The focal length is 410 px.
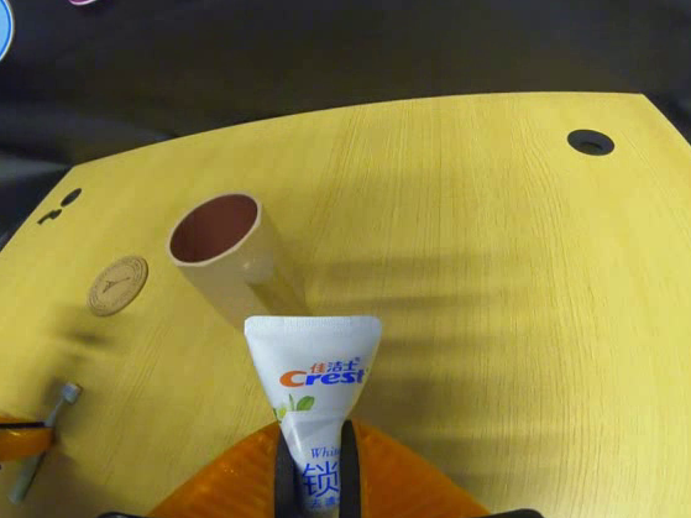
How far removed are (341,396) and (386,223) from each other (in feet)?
0.819

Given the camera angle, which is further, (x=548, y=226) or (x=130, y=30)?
(x=130, y=30)

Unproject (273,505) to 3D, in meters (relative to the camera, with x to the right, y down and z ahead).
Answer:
(-0.017, 0.073, 0.084)

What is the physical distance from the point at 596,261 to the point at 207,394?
0.326m

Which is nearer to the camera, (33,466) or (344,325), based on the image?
(344,325)

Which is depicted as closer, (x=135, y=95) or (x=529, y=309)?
(x=529, y=309)

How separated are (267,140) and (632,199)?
45.9 cm

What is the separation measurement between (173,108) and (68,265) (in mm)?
310

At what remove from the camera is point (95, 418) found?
28.5 cm

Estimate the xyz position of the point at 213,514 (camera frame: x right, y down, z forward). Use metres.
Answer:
(-0.031, 0.074, 0.077)

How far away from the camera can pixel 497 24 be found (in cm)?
35.7

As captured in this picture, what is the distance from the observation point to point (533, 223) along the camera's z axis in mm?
311

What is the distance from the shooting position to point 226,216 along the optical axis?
29.7cm

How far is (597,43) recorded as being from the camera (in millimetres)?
343

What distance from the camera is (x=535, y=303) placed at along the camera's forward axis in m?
0.263

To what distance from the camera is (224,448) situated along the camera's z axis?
248mm

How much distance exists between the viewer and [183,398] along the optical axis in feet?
0.933

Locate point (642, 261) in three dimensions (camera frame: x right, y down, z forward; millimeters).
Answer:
(238, 4, 253)

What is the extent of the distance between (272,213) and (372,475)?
0.346 meters

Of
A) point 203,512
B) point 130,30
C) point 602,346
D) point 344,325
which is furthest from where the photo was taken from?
point 130,30

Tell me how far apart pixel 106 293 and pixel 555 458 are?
0.464 metres

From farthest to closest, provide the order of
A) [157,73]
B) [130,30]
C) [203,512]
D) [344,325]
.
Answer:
1. [157,73]
2. [130,30]
3. [344,325]
4. [203,512]

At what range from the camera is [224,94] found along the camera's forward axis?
50.0cm
